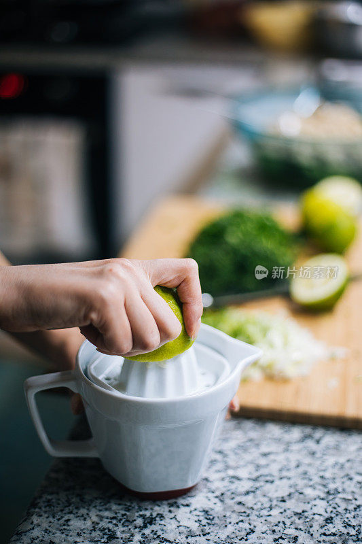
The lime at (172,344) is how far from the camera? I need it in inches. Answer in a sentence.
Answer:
The lime at (172,344) is at a depth of 24.0 in.
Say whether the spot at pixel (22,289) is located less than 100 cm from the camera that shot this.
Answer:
Yes.
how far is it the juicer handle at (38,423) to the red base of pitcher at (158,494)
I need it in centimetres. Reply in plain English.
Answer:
Straight-line distance, the juicer handle at (38,423) to the red base of pitcher at (158,494): 11.1 cm.
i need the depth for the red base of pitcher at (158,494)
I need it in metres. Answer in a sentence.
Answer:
The estimated depth of the red base of pitcher at (158,494) from the camera is 0.665 m.
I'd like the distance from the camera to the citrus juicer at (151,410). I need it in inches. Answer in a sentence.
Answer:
In this image, the depth of the citrus juicer at (151,410) is roughly 23.5 in.
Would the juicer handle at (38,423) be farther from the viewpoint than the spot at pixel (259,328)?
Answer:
No.
